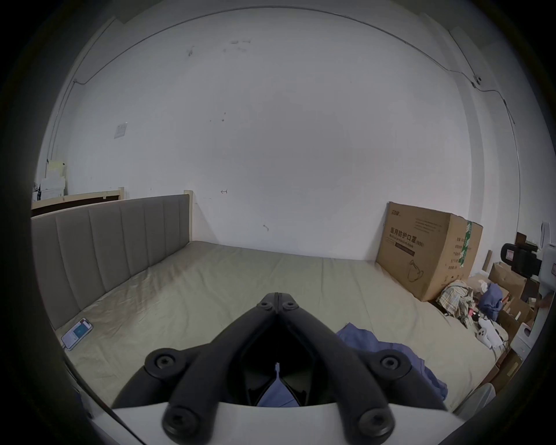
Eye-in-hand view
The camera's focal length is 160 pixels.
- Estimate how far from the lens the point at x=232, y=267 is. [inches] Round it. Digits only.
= 34
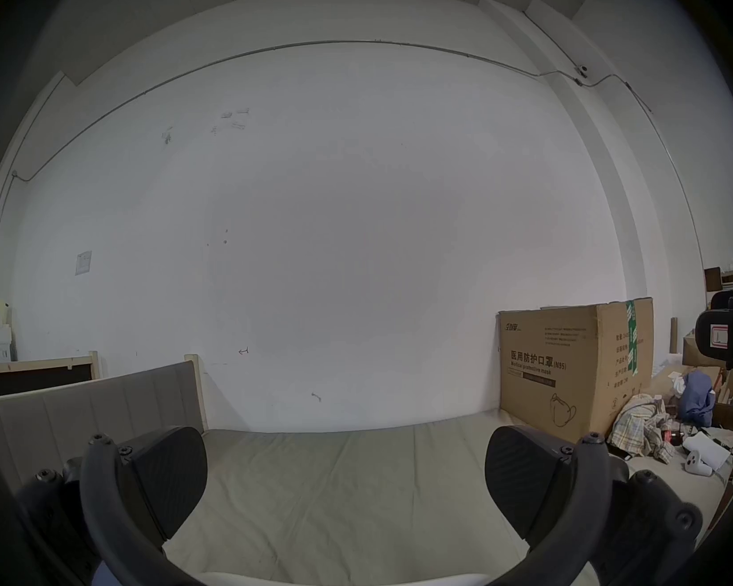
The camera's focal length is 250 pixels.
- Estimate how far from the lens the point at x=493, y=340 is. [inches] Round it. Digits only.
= 46
